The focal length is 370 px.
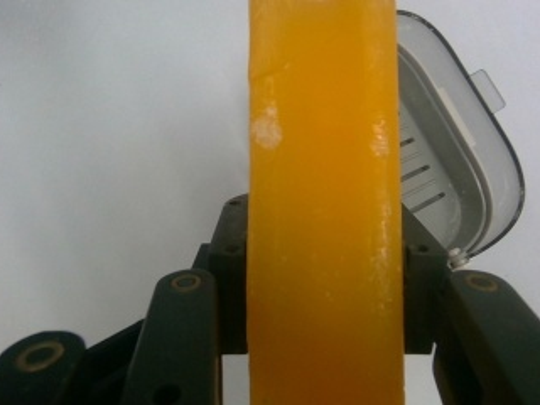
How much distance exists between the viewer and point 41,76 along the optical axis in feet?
0.72

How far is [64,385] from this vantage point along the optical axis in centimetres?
5.2

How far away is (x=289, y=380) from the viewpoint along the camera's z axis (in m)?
0.07

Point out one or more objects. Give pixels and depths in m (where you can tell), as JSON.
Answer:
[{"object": "soap bar", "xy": [324, 169], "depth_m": 0.070}, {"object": "clear soap dish", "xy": [463, 159]}]

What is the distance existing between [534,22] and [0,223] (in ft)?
1.15

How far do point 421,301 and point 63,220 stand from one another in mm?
198

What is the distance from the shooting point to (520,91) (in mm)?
229

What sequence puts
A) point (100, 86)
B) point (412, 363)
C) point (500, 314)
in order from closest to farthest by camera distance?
point (500, 314) < point (412, 363) < point (100, 86)

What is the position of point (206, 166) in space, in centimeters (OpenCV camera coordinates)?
(-3.7, -2.1, 21.4)

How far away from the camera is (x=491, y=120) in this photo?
0.15m

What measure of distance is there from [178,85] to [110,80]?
0.132ft

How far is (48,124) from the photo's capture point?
216mm

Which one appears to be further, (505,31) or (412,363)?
(505,31)

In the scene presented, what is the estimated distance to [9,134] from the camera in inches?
8.43

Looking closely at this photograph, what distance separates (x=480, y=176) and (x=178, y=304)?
0.17 metres

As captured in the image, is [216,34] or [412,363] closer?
[412,363]

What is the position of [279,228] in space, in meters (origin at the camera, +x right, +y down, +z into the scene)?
(0.002, 0.005, 0.071)

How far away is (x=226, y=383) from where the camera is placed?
7.68 inches
